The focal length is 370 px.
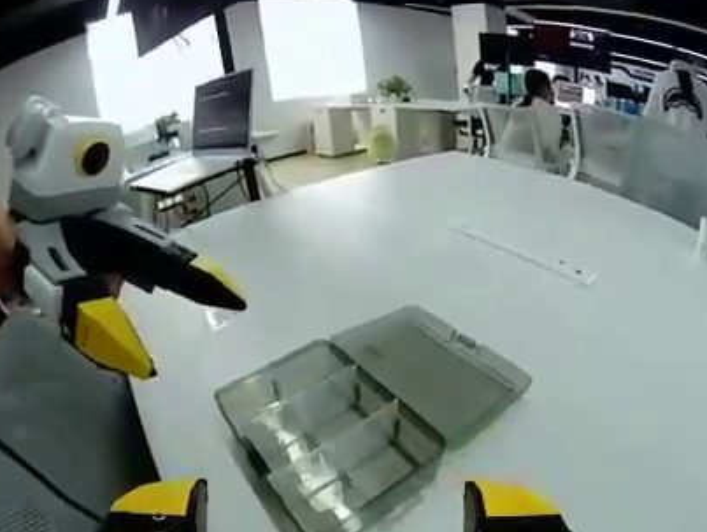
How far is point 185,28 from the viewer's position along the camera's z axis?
2.441ft

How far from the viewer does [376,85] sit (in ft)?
17.168

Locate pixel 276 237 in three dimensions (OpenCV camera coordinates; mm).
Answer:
(-144, -55, 692)

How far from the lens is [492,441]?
272 millimetres

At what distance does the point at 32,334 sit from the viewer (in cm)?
25.6

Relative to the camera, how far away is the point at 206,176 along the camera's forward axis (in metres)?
0.855

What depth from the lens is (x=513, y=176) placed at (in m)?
1.010

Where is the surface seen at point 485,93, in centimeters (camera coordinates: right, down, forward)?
(155.6, -205.4, 384.4)

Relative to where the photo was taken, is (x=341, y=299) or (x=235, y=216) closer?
(x=341, y=299)

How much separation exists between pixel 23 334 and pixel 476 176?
41.22 inches

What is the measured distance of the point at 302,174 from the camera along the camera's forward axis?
13.572 ft

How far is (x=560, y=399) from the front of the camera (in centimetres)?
30.2

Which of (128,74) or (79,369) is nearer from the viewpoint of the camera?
(79,369)

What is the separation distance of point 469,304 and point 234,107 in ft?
2.710

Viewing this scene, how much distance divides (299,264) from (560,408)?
42.9 centimetres

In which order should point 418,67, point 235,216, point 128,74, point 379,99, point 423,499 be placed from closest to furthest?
1. point 423,499
2. point 235,216
3. point 128,74
4. point 379,99
5. point 418,67

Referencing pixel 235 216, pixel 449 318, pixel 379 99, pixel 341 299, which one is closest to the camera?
pixel 449 318

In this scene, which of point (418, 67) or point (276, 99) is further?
point (418, 67)

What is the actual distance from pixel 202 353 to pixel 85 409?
15.8 cm

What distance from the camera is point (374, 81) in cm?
520.6

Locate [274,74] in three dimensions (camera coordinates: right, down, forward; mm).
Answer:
(-985, -2607, 4438)

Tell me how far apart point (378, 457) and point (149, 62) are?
14.426 feet

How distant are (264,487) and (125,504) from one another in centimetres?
21.5
